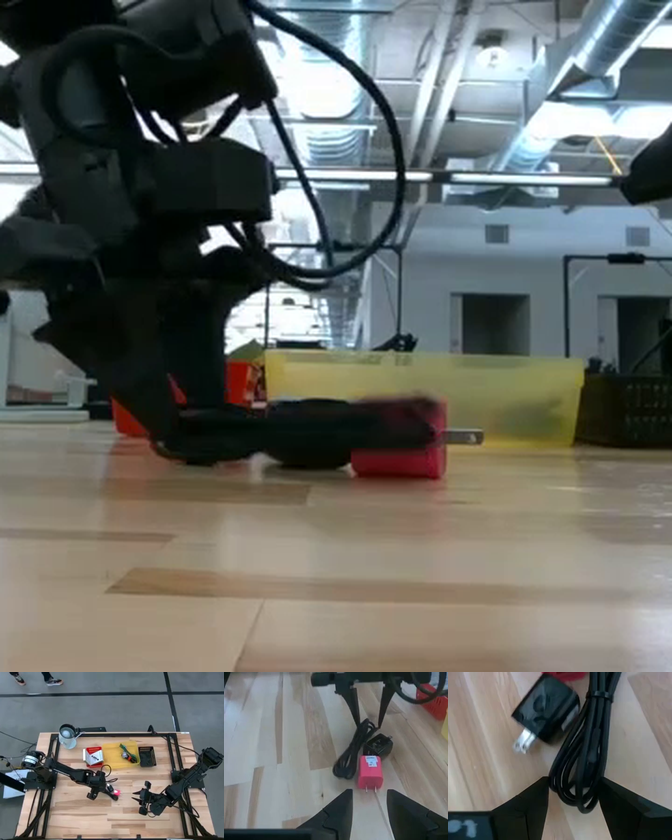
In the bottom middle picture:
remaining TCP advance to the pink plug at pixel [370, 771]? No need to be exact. 12 cm along the approach axis.
